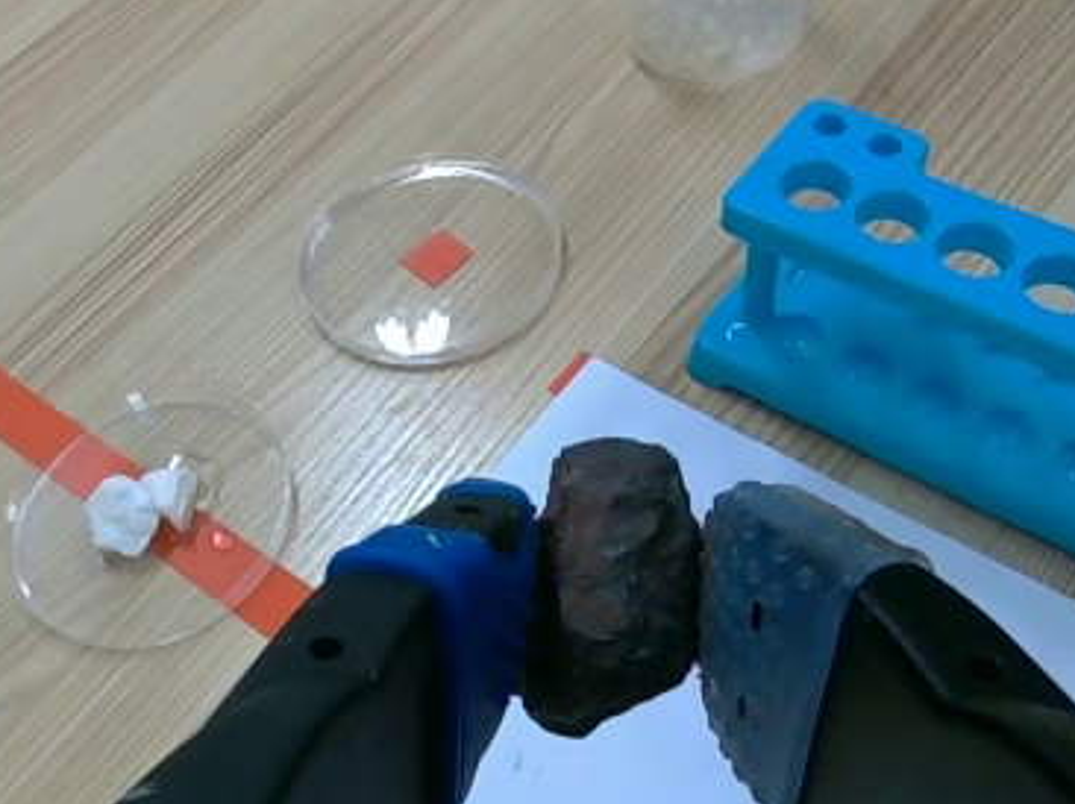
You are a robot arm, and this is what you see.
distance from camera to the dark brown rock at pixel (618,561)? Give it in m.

Roughly 0.144 meters from the viewpoint.

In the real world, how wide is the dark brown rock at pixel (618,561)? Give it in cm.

Best guess: 2.0 centimeters.

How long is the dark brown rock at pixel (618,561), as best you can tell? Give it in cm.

Around 3.6 centimeters long.

